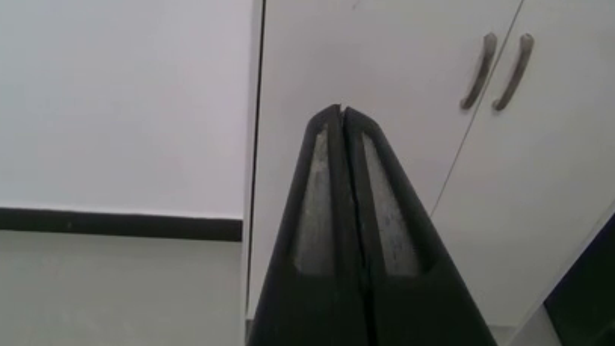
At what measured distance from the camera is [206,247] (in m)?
1.117

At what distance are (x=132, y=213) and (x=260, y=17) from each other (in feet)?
2.483

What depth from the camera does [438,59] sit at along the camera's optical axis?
1.646 ft

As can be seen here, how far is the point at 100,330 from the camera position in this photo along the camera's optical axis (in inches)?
38.25

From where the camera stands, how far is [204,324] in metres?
1.005

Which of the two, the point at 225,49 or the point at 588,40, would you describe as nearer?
the point at 588,40

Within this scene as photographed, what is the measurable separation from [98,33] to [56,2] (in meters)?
0.075

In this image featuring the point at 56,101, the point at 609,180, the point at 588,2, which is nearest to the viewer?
the point at 588,2

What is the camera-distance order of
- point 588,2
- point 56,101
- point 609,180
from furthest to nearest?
point 56,101, point 609,180, point 588,2

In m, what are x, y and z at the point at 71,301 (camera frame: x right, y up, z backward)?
(-0.476, -0.258, -1.001)

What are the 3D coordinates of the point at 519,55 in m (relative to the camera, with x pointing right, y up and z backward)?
(0.218, 0.122, -0.505)

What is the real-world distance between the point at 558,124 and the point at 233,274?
732 mm

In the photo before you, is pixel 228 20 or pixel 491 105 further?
pixel 228 20

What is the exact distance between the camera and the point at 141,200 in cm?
105.2

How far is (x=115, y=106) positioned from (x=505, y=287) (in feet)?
2.434

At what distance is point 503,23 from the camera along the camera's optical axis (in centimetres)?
47.9

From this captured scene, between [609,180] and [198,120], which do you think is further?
[198,120]

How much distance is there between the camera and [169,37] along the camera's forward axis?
2.562 feet

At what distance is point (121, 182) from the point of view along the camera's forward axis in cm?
101.3

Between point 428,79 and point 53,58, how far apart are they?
0.624 metres

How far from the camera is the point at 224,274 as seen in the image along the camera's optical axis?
42.57 inches

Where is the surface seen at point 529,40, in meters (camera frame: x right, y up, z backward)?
(0.223, 0.134, -0.490)

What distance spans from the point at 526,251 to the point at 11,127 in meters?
0.916
